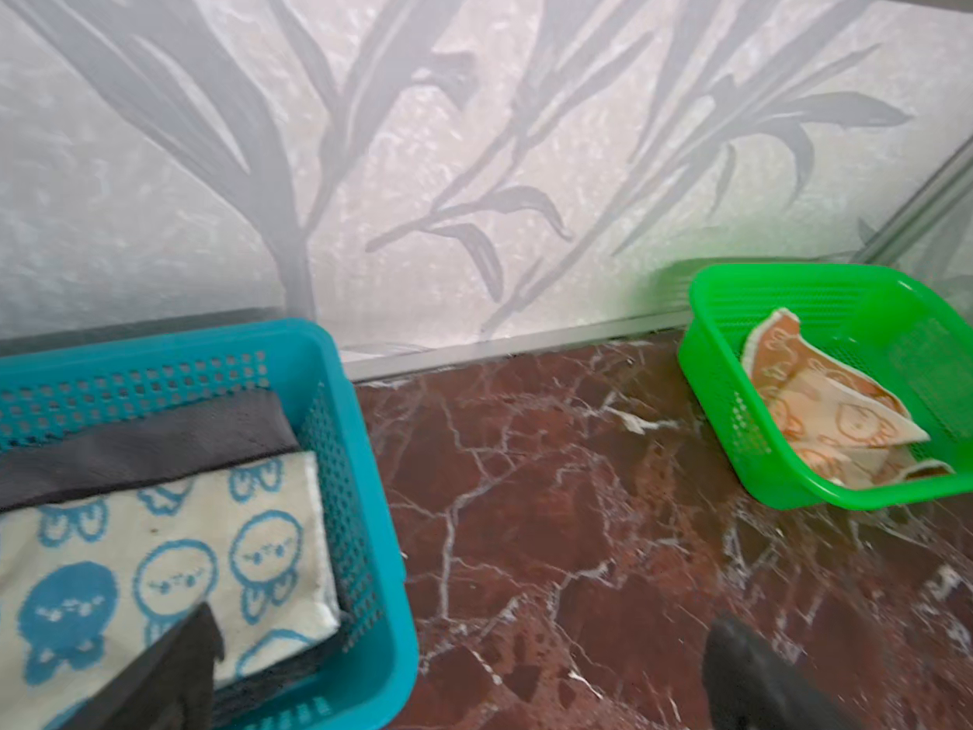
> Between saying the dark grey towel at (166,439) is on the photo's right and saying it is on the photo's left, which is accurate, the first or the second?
the second
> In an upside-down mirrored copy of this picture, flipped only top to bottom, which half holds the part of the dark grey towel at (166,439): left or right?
left
